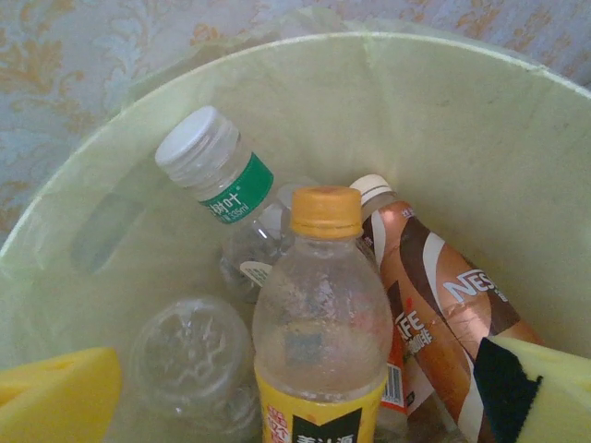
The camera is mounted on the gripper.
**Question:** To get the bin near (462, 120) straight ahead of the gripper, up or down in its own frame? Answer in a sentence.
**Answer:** In the end effector's frame, pointing straight at the bin near (462, 120) requires the gripper to move up.

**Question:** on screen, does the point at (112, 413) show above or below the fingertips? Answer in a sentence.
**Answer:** The point at (112, 413) appears below the fingertips in the image.

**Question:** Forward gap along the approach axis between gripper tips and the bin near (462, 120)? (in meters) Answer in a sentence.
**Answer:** Along where the gripper points, the separation between its tips and the bin near (462, 120) is 0.116 m.

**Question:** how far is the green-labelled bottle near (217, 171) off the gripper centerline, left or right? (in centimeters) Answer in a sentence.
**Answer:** The side-to-side move that centers the gripper on the green-labelled bottle near (217, 171) is 3.8 cm to the left.

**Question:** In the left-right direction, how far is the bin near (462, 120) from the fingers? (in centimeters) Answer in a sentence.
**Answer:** Measured left/right from the fingertips, the bin near (462, 120) sits 8.2 cm to the right.

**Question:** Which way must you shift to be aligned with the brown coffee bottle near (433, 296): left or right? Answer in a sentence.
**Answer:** Relative to the end effector, the brown coffee bottle near (433, 296) falls on the right.

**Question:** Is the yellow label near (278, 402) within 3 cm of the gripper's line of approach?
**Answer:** No

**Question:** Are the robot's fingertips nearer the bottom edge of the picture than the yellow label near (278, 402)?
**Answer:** No.

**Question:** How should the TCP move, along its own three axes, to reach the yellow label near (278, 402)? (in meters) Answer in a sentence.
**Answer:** The fingertips will meet the yellow label near (278, 402) after a gripper-frame move of 0.007 m to the left, 0.064 m down and 0.036 m forward.

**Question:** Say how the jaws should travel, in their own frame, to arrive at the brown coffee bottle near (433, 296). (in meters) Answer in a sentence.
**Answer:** The hand-frame displacement from the fingertips to the brown coffee bottle near (433, 296) is 0.071 m to the right, 0.044 m down and 0.084 m forward.

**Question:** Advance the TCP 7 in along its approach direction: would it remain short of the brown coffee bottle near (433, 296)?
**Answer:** No

